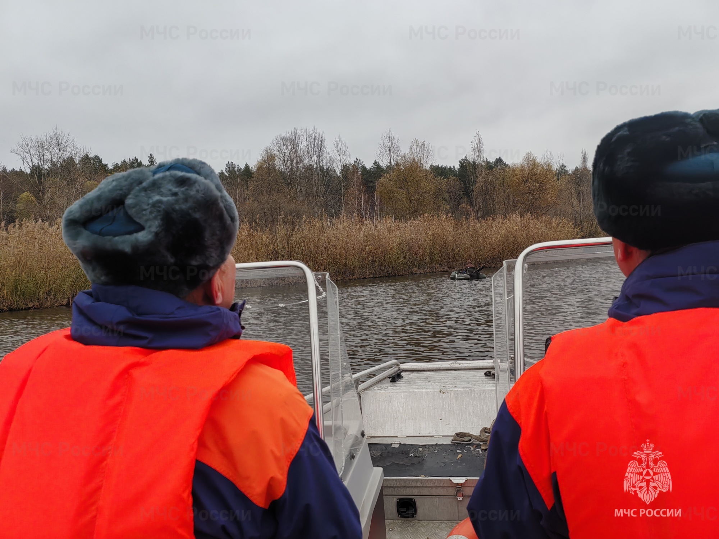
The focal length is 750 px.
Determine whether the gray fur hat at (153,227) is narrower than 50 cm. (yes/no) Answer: Yes
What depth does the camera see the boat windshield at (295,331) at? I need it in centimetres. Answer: 198.6 cm
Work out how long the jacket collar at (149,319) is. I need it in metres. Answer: 0.267 m
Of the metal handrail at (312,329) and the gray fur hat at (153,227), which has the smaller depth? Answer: The gray fur hat
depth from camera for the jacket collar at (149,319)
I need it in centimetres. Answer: 116.9 cm
